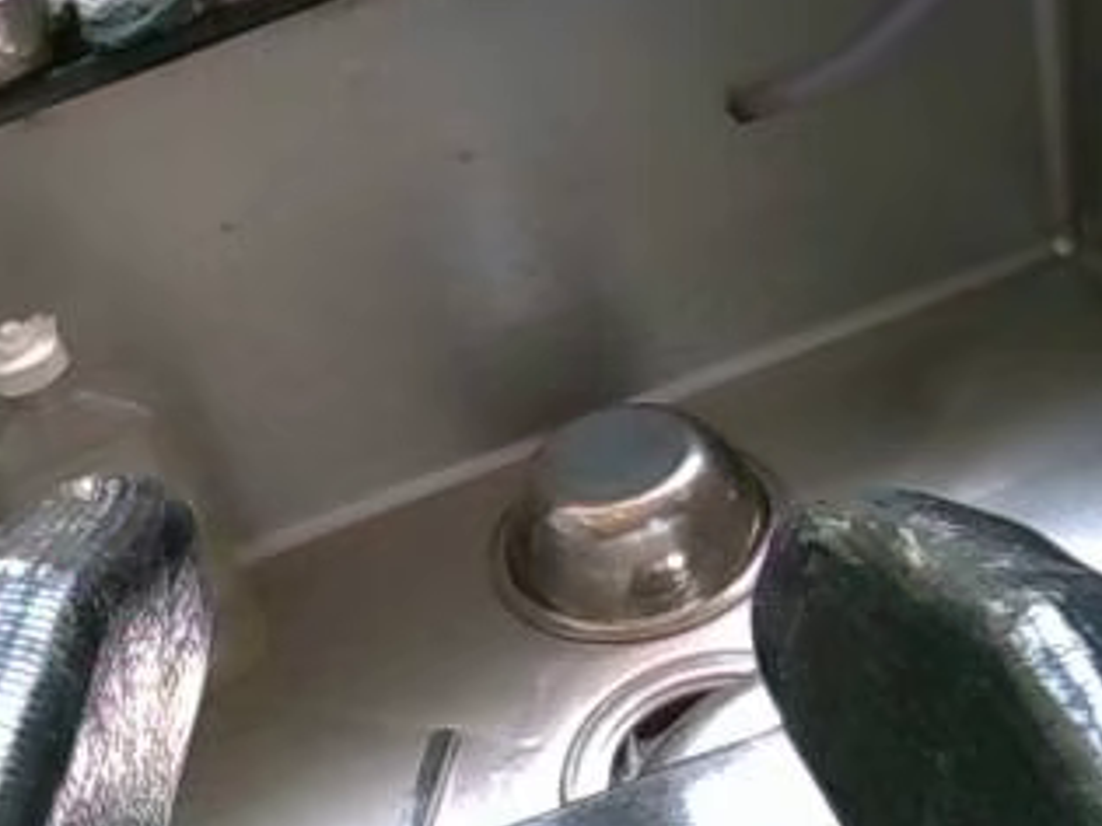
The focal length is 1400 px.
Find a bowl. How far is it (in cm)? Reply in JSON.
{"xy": [634, 516], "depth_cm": 53.6}
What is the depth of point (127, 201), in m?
0.550
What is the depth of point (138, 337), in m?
0.579
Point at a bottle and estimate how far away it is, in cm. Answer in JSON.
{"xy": [64, 435], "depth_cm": 51.5}
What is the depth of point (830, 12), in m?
0.569
